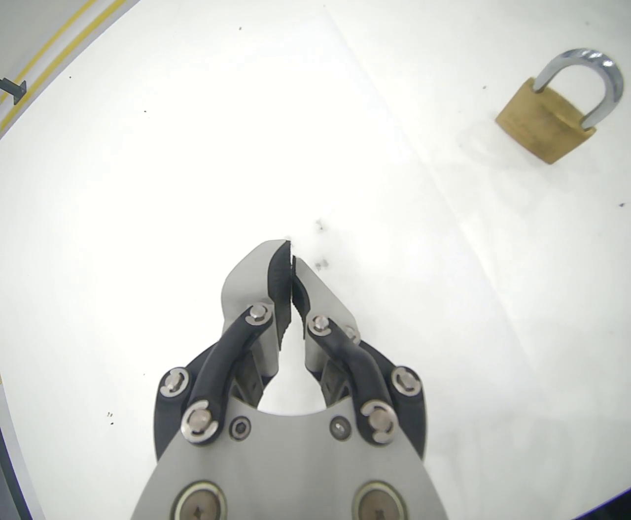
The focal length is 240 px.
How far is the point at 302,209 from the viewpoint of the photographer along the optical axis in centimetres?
16.8

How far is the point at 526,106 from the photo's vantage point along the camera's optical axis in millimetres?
121

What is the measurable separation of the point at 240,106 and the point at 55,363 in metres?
0.301

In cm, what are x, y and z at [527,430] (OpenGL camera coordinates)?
(13.3, -9.7, -12.3)

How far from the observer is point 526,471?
12.0 centimetres

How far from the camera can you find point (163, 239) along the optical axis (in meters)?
0.194

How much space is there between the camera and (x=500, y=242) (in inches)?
5.43

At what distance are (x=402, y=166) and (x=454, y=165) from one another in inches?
1.30

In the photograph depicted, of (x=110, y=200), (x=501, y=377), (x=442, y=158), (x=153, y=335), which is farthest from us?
(x=110, y=200)

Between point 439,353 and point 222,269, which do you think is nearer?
point 439,353

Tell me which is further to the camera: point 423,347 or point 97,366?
point 97,366

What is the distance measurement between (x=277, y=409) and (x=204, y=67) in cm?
28.9

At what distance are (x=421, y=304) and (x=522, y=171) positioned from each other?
0.347ft

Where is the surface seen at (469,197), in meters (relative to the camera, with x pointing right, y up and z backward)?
(0.108, 0.041, -0.145)

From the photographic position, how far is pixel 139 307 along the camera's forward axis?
0.194 m

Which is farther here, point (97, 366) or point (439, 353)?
point (97, 366)

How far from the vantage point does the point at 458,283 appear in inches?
5.53

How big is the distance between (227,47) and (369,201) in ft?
0.632

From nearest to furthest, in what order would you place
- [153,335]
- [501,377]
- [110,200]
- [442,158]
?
[501,377] → [442,158] → [153,335] → [110,200]

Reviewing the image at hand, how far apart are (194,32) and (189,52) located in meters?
0.024

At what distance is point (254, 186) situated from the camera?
0.589ft

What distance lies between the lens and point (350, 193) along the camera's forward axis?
16.2 centimetres

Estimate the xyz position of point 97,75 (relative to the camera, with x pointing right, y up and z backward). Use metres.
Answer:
(-0.223, 0.209, -0.238)
